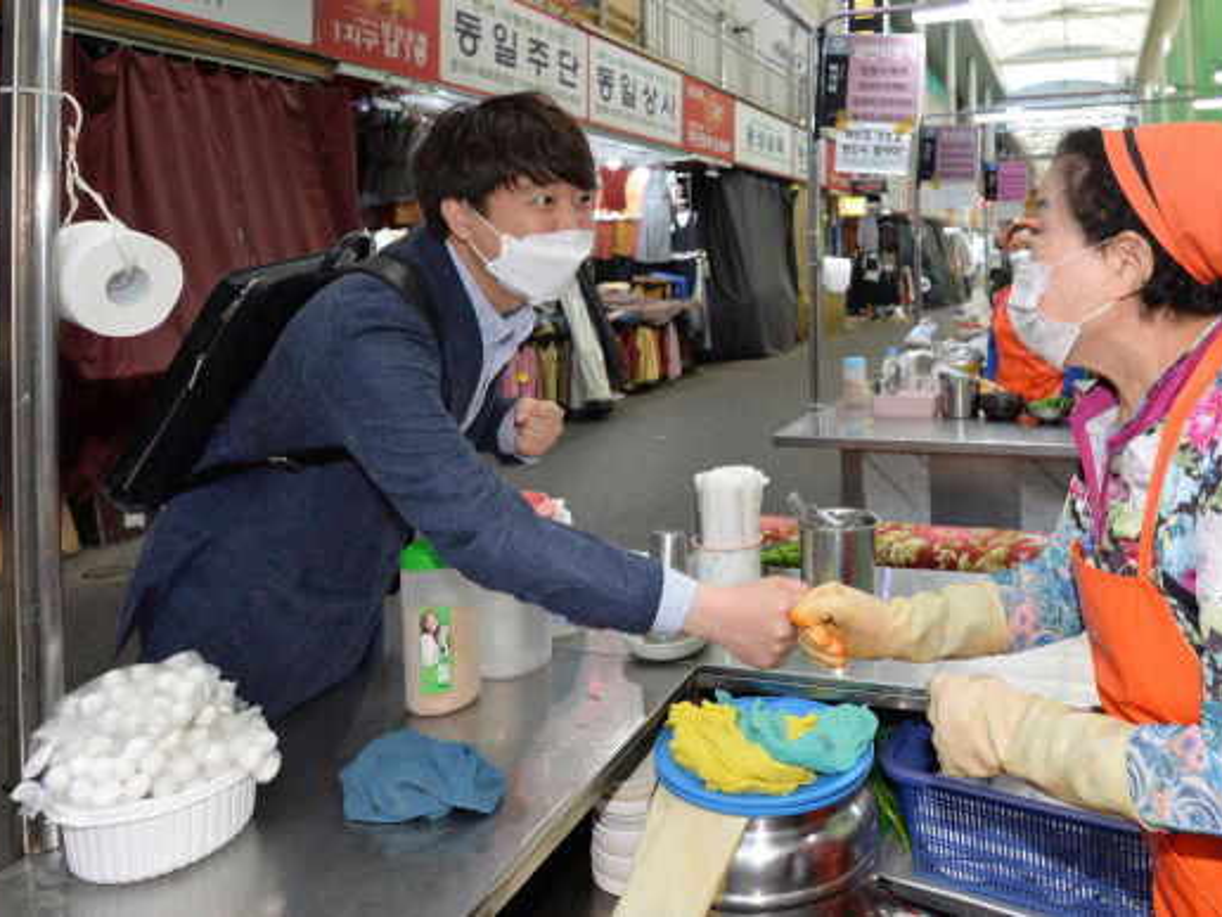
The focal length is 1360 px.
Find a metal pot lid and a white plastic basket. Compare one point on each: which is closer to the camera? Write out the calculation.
Metal pot lid: pixel (761, 802), depth ≈ 161.4 cm
White plastic basket: pixel (155, 830), depth ≈ 140.6 cm
Compare the depths: 140.6 < 161.4
Closer to the camera: white plastic basket
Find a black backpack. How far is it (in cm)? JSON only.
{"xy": [235, 368], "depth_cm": 171.9}
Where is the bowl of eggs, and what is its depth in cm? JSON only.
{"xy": [148, 768], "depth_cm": 140.9}
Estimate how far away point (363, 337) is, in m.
1.592
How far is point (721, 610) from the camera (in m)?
1.704
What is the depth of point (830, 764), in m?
1.655
